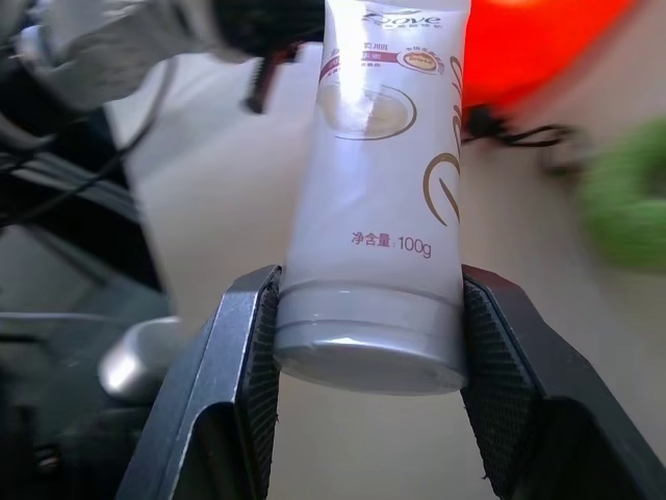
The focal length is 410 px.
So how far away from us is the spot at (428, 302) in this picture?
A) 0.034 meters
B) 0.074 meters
B)
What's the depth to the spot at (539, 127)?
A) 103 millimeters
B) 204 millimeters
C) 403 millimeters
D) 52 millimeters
B)
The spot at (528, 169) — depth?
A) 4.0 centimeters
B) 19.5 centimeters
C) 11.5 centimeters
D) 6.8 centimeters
B)
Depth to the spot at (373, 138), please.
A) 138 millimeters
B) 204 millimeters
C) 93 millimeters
C)
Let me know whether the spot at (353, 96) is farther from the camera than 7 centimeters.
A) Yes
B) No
A)
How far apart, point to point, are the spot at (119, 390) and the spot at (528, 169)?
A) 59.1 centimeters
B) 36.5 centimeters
B)
